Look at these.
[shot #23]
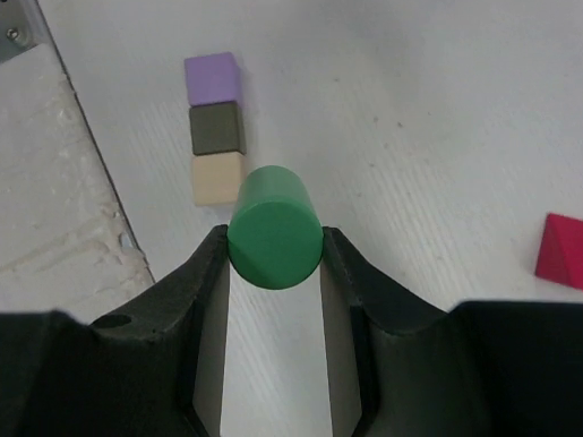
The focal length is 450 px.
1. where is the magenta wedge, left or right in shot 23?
right
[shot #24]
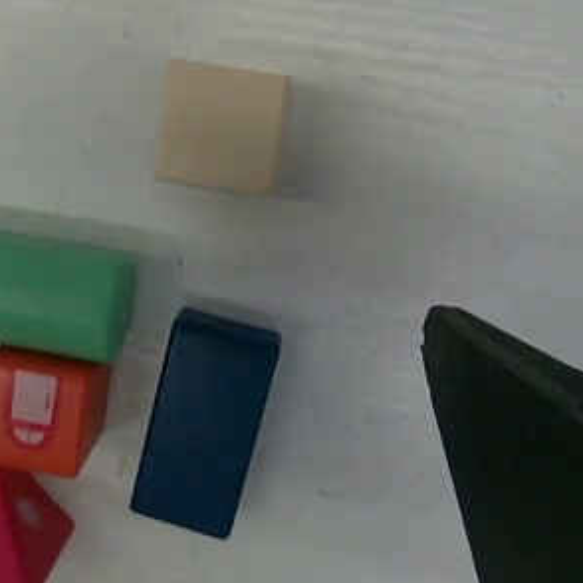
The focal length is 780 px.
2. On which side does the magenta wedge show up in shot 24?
left
